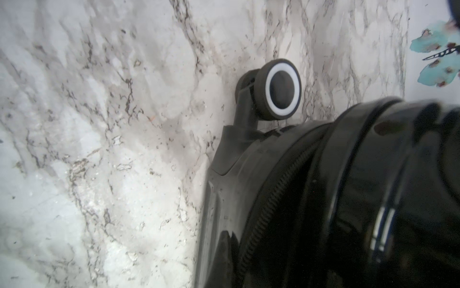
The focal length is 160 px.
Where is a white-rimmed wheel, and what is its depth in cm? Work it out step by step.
Location: (277, 84)
Endpoints: (253, 91), (301, 87)
Size in pixels = sqrt((301 - 253)^2 + (91 - 87)^2) = 48 px
Physical size: about 4.7 cm
Depth = focal length * physical size / size in pixels = 160 * 4.7 / 48 = 15.7 cm
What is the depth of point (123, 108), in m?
0.142
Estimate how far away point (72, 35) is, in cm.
12.1
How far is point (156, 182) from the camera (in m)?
0.162
